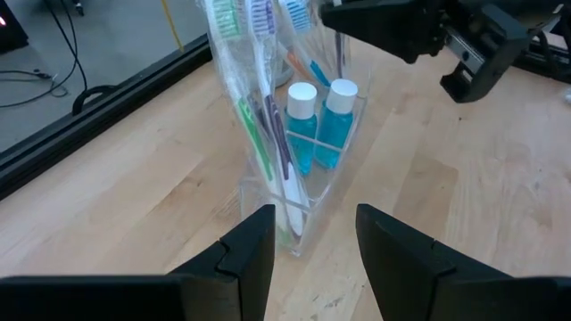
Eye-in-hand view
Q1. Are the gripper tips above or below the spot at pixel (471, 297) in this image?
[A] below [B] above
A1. [B] above

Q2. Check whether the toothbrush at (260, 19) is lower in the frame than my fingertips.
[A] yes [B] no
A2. [B] no

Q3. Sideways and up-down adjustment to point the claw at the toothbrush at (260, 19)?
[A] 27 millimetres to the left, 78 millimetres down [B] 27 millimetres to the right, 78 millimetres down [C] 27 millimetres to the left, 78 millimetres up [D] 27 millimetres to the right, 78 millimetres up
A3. [C] 27 millimetres to the left, 78 millimetres up

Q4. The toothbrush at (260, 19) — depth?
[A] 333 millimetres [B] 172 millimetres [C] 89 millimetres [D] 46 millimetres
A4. [B] 172 millimetres

